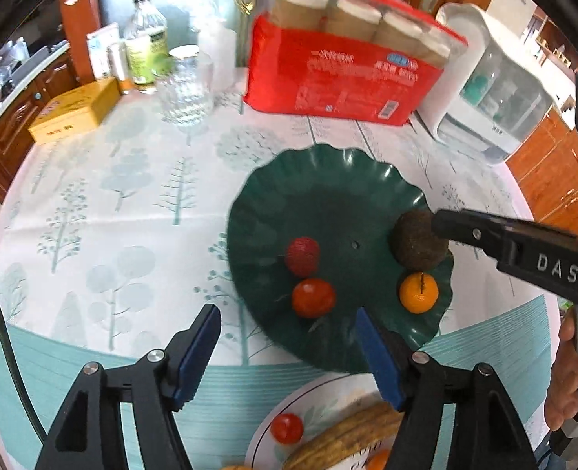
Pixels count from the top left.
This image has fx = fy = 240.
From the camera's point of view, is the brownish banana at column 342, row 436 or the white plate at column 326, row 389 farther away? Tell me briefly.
The white plate, by depth.
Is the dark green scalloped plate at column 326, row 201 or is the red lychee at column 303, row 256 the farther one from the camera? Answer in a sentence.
The more distant is the dark green scalloped plate.
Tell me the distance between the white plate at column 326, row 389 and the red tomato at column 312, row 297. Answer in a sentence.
I'd say 8.6 centimetres.
